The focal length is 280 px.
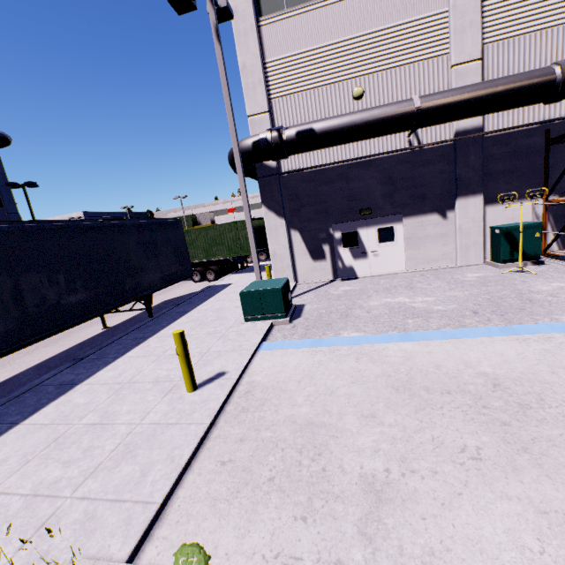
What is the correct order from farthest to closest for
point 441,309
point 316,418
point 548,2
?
1. point 548,2
2. point 441,309
3. point 316,418

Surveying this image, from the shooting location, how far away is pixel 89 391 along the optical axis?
19.4ft

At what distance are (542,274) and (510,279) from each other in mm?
1008

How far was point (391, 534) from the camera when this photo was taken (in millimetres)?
2566

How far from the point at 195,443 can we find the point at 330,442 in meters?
1.87

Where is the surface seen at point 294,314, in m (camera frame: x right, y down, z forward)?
(0.39, 1.05, 9.20)

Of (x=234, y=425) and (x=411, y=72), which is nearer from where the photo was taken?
(x=234, y=425)

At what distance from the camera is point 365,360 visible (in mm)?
5613

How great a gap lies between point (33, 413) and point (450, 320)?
30.1ft

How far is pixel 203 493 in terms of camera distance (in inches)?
129

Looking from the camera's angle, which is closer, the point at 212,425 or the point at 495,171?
the point at 212,425

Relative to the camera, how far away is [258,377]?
5617 mm

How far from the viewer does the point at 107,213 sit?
59.9 meters

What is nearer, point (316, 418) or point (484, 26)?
point (316, 418)

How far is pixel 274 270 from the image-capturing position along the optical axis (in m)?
13.4

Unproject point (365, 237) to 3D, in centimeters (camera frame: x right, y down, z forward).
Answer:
(373, -203, 1262)

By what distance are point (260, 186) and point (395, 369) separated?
10.0 meters

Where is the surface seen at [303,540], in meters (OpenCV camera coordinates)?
(0.19, 2.40, 2.63)

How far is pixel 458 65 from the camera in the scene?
1041 cm

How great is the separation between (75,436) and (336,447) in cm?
411

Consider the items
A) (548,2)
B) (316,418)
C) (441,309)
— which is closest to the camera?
(316,418)

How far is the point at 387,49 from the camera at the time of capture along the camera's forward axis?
1084 cm

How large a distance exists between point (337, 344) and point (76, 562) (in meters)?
5.15
